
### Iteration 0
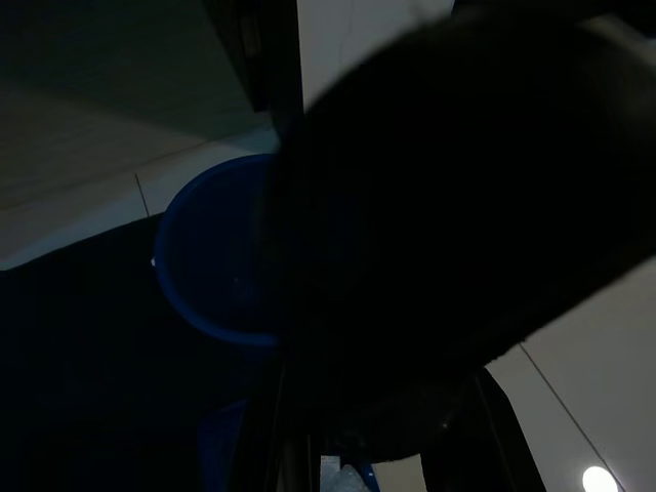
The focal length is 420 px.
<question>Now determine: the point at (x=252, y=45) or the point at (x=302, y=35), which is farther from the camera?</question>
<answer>the point at (x=252, y=45)</answer>
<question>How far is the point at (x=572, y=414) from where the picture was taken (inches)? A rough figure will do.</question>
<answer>27 inches</answer>

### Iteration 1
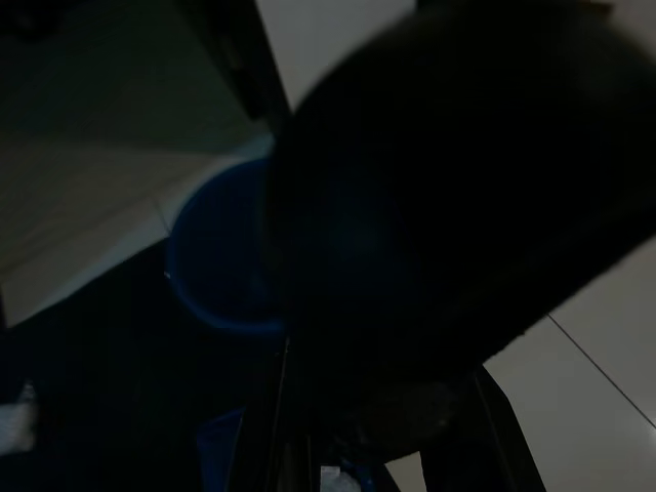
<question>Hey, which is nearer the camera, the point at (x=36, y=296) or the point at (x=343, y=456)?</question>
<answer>the point at (x=343, y=456)</answer>
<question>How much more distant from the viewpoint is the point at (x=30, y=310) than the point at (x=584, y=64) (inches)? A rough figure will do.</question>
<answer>32 inches</answer>
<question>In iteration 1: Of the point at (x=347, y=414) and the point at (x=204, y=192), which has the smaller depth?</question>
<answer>the point at (x=347, y=414)</answer>
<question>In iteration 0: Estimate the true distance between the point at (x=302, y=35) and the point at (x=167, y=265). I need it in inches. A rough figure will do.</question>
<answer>18 inches</answer>
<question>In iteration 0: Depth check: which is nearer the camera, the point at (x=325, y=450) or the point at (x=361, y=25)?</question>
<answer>the point at (x=325, y=450)</answer>
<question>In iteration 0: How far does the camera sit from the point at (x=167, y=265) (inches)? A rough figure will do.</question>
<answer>20 inches</answer>
